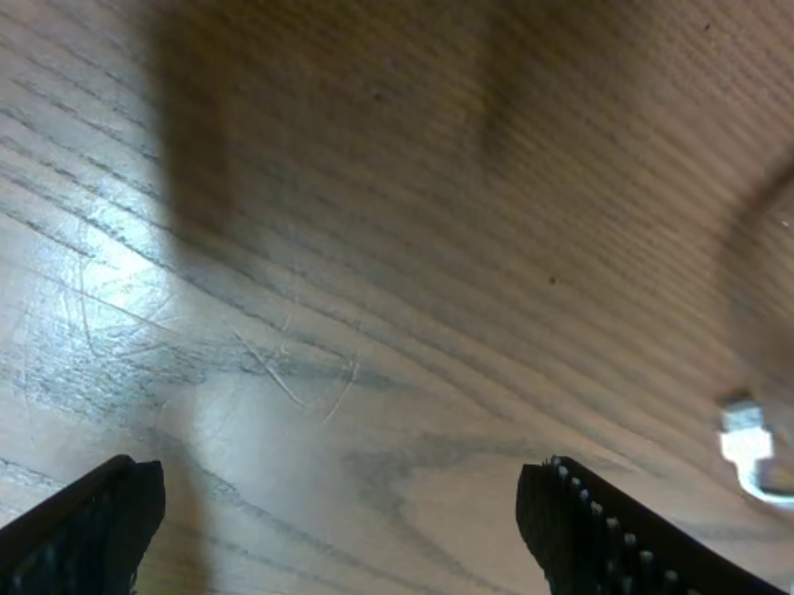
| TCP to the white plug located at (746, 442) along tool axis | 9.0 cm. |
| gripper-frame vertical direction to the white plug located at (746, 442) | Down. |
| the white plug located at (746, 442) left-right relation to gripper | Right. |
